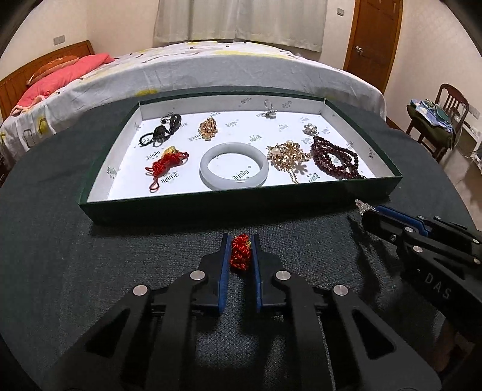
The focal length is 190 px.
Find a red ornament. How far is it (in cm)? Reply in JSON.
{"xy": [240, 252], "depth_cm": 12.2}
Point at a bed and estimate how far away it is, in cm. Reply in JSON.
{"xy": [187, 69], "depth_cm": 41.6}
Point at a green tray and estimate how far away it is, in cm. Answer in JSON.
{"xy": [210, 204], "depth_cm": 12.9}
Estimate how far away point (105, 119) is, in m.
0.28
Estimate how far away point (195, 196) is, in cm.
12.0
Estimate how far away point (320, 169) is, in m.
0.20
